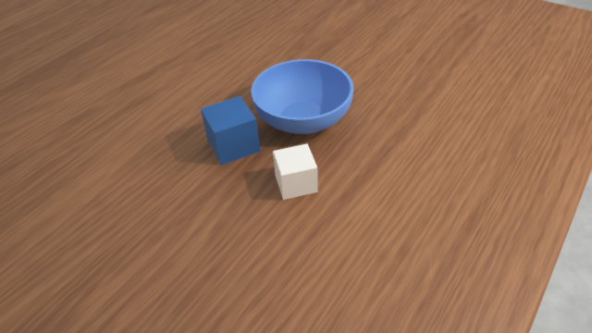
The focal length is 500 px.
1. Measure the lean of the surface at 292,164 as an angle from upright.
90 deg
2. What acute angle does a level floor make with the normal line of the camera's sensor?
44 deg
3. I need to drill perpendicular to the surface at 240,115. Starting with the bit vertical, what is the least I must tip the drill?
0 deg
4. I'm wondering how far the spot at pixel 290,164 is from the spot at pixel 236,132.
58 mm
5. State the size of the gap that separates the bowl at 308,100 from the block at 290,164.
22 mm
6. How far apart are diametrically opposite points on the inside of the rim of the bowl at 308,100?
83 mm
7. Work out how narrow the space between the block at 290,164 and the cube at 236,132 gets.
33 mm
